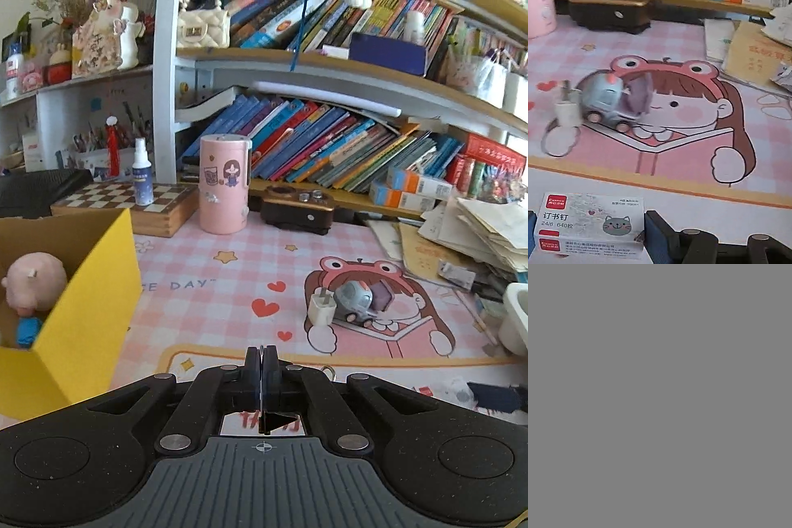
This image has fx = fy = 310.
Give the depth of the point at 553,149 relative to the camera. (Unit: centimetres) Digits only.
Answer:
28.2
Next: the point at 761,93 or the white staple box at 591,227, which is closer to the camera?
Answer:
white staple box at 591,227
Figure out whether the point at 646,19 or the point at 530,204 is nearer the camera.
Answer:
point at 530,204
